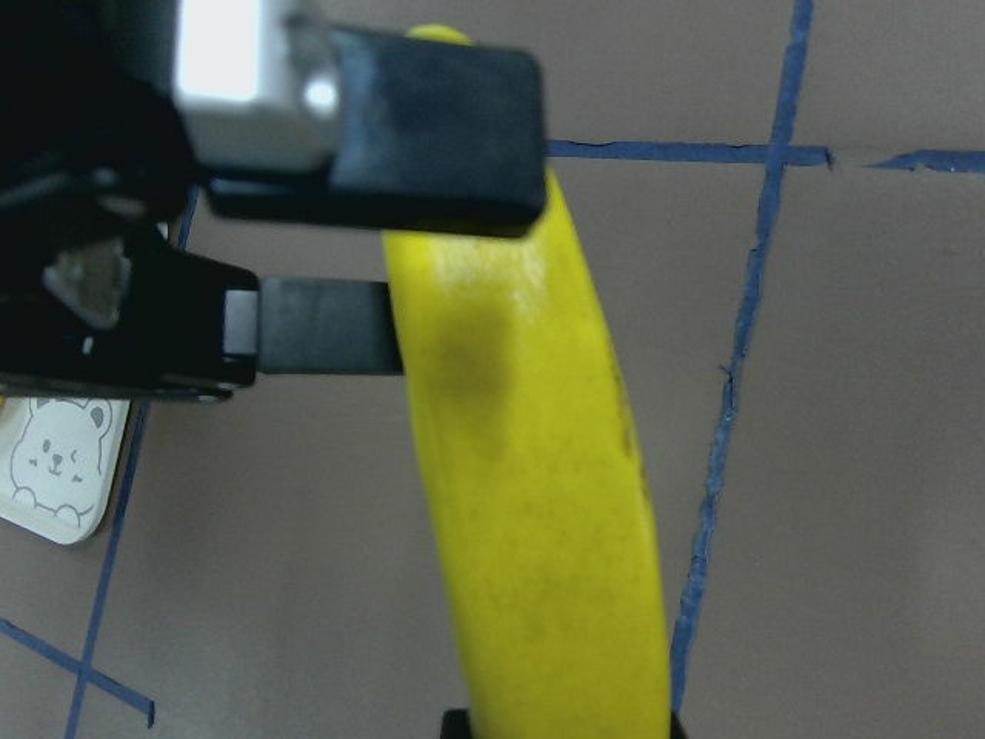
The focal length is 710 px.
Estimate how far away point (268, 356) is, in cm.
16.6
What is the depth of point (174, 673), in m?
0.475
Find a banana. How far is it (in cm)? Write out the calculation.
Position in the image: (525, 434)
Endpoints: (427, 490), (637, 448)
Span in pixels = √((637 − 427)² + (490 − 448)²) = 214 px
Physical span ≈ 3.8 cm
Distance = focal length × physical span / span in pixels = 710 × 3.8 / 214 = 12.6 cm
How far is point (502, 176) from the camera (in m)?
0.086
